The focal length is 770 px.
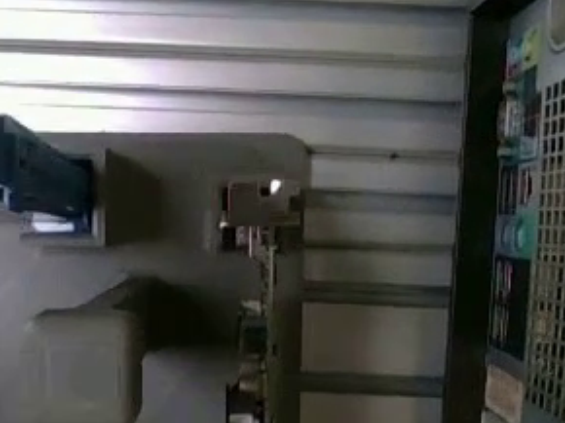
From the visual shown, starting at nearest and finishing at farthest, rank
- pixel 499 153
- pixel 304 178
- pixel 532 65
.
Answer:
pixel 532 65 < pixel 499 153 < pixel 304 178

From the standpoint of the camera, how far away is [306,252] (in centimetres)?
33.6

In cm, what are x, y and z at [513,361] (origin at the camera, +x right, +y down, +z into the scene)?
(8.6, 5.6, 29.2)

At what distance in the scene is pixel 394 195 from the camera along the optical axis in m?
0.339

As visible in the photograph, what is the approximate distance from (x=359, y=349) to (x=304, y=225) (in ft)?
0.195

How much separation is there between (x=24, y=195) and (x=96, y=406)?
6.2 cm

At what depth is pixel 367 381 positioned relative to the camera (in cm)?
33.6

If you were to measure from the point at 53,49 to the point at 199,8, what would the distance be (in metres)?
0.066

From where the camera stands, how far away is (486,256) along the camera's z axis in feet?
1.053

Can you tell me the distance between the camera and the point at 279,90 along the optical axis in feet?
1.105

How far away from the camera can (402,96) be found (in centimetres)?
34.0

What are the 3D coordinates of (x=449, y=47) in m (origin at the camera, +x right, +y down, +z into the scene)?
(0.070, -0.069, 0.342)

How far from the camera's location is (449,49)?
34.2 centimetres

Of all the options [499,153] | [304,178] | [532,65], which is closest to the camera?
[532,65]

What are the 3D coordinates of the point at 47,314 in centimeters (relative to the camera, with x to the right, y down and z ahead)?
(-5.8, 2.6, 18.5)

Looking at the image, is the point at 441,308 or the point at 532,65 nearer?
the point at 532,65

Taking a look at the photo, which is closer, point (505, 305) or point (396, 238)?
point (505, 305)

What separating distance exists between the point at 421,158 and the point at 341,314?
0.075m

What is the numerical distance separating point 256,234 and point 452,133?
0.129 metres

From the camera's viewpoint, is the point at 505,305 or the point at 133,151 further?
the point at 133,151

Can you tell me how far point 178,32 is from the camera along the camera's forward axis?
33.5cm

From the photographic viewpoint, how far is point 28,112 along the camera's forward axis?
33.0cm

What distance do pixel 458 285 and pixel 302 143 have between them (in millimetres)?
88
